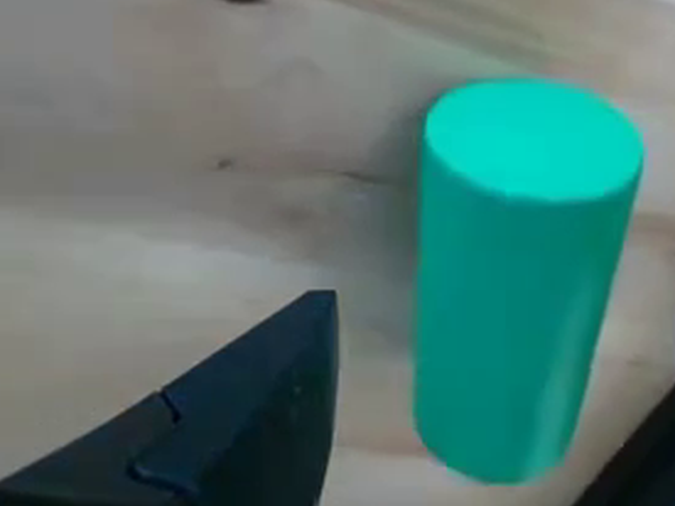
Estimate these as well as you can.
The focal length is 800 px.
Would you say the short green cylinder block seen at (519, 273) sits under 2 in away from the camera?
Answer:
No
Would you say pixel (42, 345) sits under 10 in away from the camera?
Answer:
Yes
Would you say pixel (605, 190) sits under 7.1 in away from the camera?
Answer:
Yes
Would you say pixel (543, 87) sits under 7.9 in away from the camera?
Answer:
Yes
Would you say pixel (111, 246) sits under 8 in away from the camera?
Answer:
Yes
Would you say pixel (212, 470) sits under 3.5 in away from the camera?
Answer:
Yes
